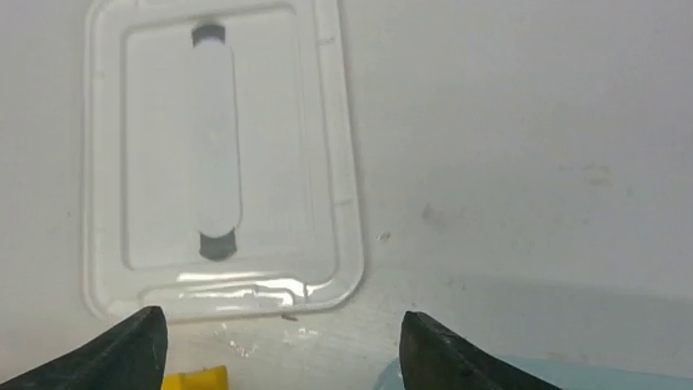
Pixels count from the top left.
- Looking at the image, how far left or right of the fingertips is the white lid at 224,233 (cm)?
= 4.9 to the left
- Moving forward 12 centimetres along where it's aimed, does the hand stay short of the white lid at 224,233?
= yes
